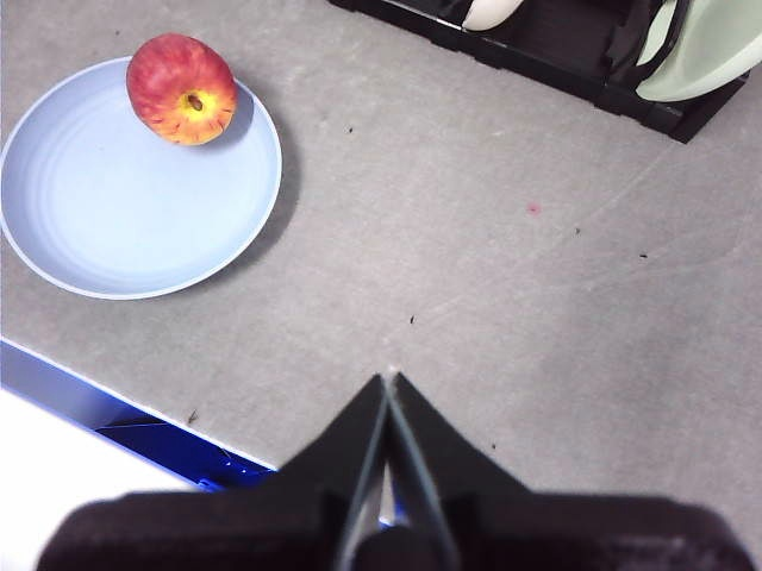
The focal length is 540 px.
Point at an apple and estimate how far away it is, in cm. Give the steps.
Pixel: (181, 86)
Endpoints: (146, 124), (216, 53)
Size in pixels = sqrt((216 - 146)^2 + (124 - 53)^2) = 100 px
Physical size: about 6.7 cm
Depth = focal length * physical size / size in pixels = 540 * 6.7 / 100 = 36.2 cm
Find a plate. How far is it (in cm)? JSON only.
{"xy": [117, 213], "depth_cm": 39.9}
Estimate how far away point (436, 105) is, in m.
0.449
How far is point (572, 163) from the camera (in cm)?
44.0
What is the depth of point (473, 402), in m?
0.375
